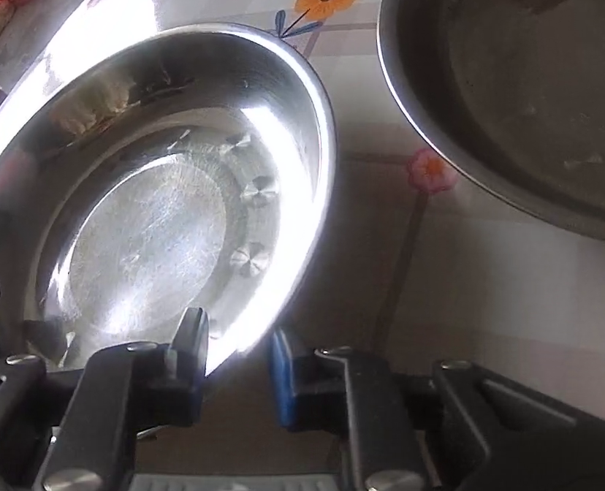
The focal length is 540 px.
(1) Which one is less deep in the scene, the spot at 177,245 or the spot at 82,466?
Solution: spot at 82,466
(2) Which one is less deep in the scene, the spot at 117,111 or the spot at 229,304?
Solution: spot at 229,304
(3) Which one is less deep in the scene, the spot at 462,433 or the spot at 506,141?
Solution: spot at 462,433
(4) How far is it from the spot at 506,141 over to the spot at 177,245, in millimeters? Number only.
Solution: 120
(5) distance from the spot at 462,433 to the spot at 117,111, in millimeters? Number only.
Solution: 186
(6) the depth at the spot at 245,259, in millimeters? Number only.
Solution: 166
